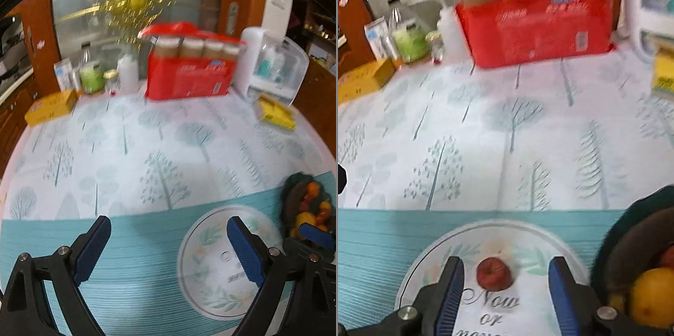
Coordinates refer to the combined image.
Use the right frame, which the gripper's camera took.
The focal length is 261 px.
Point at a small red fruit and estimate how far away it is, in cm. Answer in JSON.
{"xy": [493, 273], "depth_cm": 22.1}
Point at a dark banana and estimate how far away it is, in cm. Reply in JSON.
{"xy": [654, 239], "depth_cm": 19.7}
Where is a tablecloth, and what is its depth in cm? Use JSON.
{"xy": [488, 328], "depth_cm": 21.8}
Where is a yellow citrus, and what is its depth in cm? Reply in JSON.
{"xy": [661, 297], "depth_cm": 15.6}
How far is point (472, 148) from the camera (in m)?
0.354
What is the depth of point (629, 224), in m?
0.219
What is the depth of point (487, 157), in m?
0.339
